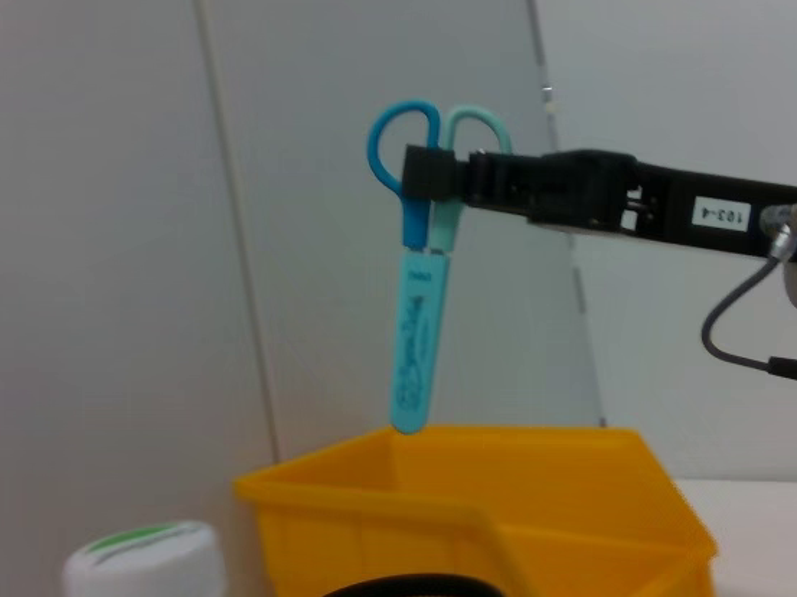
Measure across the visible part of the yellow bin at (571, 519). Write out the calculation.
Actual size ≈ 23.3 cm
Edge pixels: (260, 523), (699, 523)
Size in the image = 699 - 260 = 439 px
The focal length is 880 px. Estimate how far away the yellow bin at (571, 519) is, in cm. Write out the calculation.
Depth = focal length * actual size / size in the image = 880 * 23.3 / 439 = 46.7 cm
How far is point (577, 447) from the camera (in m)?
0.49
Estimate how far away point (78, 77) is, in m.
0.48
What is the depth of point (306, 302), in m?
0.58
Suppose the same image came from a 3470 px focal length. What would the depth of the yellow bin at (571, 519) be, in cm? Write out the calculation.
Depth = focal length * actual size / size in the image = 3470 * 23.3 / 439 = 184.2 cm
